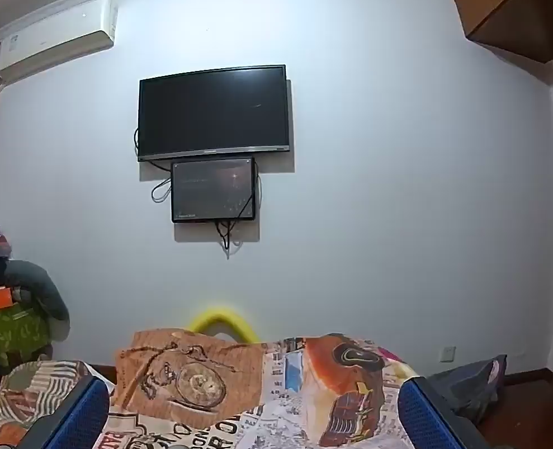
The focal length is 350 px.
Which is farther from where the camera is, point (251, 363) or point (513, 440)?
point (513, 440)

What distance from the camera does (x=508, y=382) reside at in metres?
1.604

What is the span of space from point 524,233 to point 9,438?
2.431 metres

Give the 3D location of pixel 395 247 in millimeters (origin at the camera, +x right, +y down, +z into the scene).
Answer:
(578, 97, 1616)

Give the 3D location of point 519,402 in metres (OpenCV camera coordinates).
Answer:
(1.413, 0.912, 1.401)

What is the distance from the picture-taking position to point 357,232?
5.312ft

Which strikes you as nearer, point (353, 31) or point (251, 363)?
point (251, 363)

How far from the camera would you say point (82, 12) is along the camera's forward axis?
1.491 m

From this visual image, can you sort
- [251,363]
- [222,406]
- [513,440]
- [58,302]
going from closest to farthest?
[222,406] → [251,363] → [513,440] → [58,302]

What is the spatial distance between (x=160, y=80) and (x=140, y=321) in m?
1.247

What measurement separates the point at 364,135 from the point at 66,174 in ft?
5.170

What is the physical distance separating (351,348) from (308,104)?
1.179m

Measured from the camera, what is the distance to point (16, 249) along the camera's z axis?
1652 mm

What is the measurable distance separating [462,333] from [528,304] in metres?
0.497

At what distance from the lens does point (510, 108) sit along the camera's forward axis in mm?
1599

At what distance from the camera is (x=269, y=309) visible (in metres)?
1.630

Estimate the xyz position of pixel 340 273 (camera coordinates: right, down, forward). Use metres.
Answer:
(0.308, 0.226, 1.622)

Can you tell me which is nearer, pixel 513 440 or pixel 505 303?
pixel 513 440

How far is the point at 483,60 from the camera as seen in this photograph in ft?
5.245

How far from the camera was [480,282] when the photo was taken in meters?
1.608

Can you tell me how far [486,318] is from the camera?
1.609 m

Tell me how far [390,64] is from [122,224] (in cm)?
161.8

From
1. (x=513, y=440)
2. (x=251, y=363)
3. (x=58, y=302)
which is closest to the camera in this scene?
(x=251, y=363)
